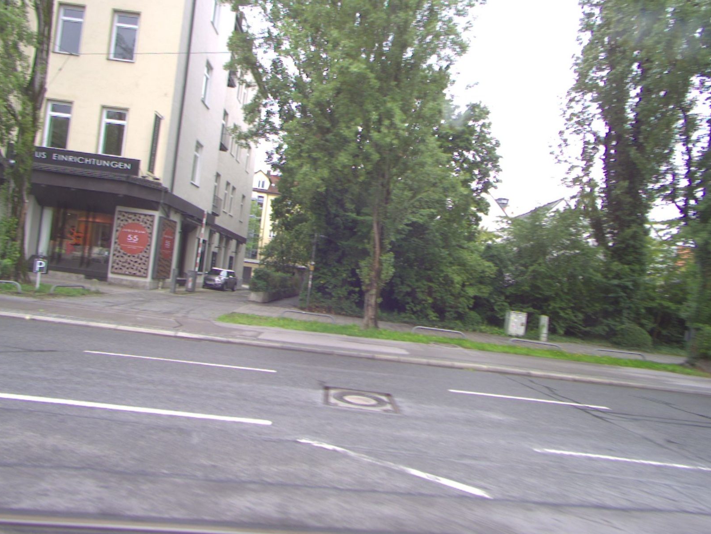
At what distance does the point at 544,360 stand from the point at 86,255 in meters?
20.8

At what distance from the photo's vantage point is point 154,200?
19607 mm

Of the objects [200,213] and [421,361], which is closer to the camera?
[421,361]

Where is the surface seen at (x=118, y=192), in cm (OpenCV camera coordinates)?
(-1018, -309, 1870)

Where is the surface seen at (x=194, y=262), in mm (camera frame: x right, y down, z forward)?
(-9390, -256, 25314)

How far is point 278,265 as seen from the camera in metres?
48.4

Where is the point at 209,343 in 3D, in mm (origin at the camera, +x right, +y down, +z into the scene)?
(-3308, 1652, 9770)

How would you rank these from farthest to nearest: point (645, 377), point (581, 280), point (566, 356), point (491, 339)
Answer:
point (581, 280)
point (491, 339)
point (566, 356)
point (645, 377)

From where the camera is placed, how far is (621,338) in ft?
67.0

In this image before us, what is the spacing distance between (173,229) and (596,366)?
1864cm

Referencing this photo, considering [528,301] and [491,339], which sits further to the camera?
[528,301]

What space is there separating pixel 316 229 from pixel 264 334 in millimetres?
10954

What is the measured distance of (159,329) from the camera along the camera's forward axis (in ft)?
33.7

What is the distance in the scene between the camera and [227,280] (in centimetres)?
2913

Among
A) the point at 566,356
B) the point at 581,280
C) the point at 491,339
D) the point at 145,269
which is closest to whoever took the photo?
the point at 566,356

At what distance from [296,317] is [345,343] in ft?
18.6

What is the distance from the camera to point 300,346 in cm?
1052

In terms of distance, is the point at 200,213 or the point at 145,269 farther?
the point at 200,213

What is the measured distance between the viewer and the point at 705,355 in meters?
14.4

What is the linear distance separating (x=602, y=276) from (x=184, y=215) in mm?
20699

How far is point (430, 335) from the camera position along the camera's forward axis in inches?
611

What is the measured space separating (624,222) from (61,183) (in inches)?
1003

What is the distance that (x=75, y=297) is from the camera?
1396cm
